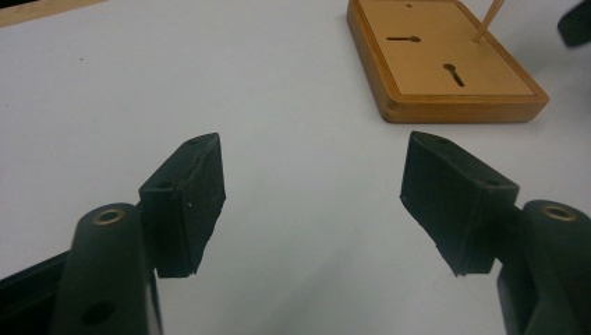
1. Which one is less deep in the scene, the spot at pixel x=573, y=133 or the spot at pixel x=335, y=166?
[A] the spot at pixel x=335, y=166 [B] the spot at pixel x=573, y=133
A
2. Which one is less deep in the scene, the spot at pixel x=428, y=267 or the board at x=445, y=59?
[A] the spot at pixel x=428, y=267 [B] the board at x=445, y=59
A
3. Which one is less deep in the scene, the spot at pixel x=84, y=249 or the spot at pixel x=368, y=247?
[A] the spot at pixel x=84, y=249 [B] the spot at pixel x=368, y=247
A
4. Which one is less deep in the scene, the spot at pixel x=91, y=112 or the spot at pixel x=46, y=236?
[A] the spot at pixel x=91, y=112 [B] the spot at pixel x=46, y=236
B
